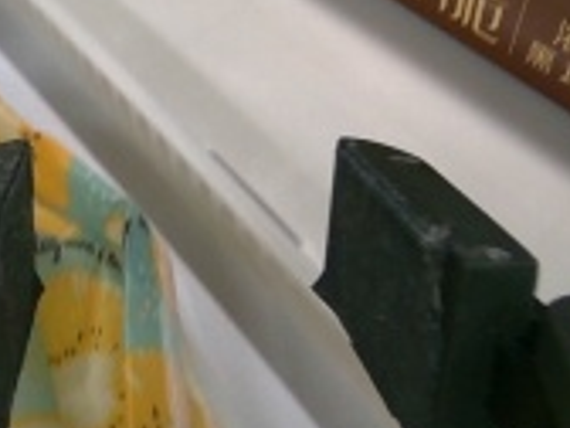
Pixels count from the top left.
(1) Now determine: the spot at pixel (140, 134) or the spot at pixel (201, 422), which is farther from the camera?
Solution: the spot at pixel (140, 134)
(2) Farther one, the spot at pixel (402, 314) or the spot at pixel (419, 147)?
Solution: the spot at pixel (419, 147)
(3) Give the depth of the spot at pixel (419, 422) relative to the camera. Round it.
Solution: 0.09 m
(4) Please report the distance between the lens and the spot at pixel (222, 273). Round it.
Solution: 0.18 m
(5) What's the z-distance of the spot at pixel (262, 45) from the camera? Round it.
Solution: 0.21 m
